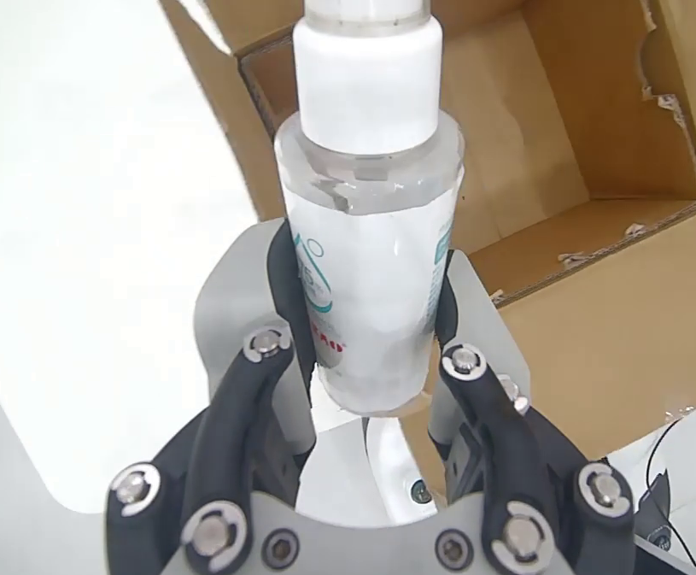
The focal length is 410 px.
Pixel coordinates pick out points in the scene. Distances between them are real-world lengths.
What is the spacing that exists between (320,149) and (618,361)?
0.287 metres

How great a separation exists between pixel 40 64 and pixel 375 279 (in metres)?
0.484

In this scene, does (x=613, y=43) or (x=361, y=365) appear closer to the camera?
(x=361, y=365)

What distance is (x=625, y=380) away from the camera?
0.272 meters

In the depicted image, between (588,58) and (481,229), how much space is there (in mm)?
194

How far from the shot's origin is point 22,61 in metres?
0.390

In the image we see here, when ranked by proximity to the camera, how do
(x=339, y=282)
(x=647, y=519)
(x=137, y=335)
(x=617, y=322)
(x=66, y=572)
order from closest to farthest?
(x=339, y=282) → (x=617, y=322) → (x=137, y=335) → (x=647, y=519) → (x=66, y=572)

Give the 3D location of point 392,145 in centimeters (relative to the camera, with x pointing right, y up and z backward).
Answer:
(0.9, 2.8, -7.8)

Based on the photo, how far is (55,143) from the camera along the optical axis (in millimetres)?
409

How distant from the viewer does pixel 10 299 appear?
1.444 feet

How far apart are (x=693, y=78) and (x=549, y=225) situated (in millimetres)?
183

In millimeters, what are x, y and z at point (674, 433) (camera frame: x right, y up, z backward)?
(1027, -465, -1213)

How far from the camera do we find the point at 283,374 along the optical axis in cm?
9.0

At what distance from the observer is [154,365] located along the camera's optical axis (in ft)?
1.516

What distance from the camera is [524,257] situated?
368 mm

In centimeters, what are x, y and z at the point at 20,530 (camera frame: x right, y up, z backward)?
(-90.1, -66.6, -113.5)

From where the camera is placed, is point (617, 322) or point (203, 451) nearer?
point (203, 451)

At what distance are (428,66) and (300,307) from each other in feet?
0.232

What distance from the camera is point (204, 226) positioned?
1.425ft

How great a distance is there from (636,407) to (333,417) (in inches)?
11.18

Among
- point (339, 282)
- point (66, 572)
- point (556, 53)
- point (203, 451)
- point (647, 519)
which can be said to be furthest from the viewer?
point (66, 572)

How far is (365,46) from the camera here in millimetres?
68

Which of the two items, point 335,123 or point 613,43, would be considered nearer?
point 335,123
